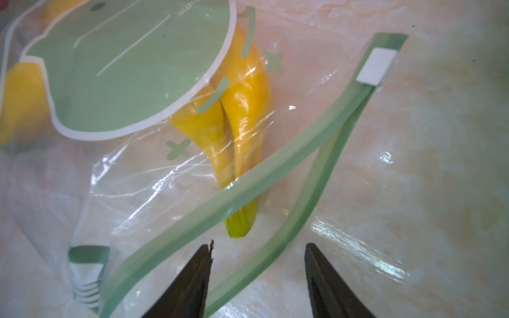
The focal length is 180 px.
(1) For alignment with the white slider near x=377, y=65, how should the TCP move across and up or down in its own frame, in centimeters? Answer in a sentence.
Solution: The alignment correction needed for the white slider near x=377, y=65 in the gripper frame is 5.4 cm right and 8.6 cm up.
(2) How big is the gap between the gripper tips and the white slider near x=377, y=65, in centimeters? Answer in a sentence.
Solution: The straight-line distance between the gripper tips and the white slider near x=377, y=65 is 10.4 cm.
